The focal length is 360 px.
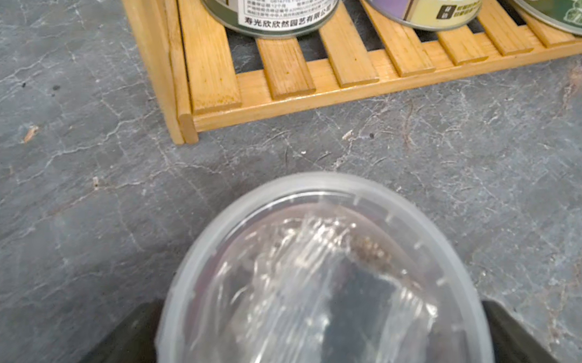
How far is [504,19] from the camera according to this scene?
0.186m

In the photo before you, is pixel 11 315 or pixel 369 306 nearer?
pixel 369 306

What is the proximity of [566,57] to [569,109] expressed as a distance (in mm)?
32

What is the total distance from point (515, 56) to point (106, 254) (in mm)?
211

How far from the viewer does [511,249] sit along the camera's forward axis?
0.508ft

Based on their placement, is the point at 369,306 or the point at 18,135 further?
the point at 18,135

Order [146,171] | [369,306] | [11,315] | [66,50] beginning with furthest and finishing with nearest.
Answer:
[66,50] → [146,171] → [11,315] → [369,306]

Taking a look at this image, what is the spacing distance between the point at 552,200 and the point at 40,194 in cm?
22.2

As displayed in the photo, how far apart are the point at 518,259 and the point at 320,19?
0.133 m

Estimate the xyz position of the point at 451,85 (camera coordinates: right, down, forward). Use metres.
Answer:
(0.090, -0.051, 0.192)

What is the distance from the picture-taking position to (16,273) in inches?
5.48

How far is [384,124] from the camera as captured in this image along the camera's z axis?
177mm

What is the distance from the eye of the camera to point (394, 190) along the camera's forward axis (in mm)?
162

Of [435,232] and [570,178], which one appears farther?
[570,178]

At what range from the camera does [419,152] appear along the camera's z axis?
0.171m

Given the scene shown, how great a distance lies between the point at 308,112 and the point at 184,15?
0.074 m

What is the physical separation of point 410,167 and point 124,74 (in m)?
0.145

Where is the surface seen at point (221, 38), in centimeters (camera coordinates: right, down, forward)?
(-3.2, -6.3, 16.3)

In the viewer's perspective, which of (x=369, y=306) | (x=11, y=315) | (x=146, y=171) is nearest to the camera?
(x=369, y=306)

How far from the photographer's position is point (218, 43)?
16.1cm

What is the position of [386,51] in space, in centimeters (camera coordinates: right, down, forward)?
(4.9, -6.2, 17.3)

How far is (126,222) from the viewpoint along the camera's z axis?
0.149 meters

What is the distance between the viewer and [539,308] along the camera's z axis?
0.480 ft
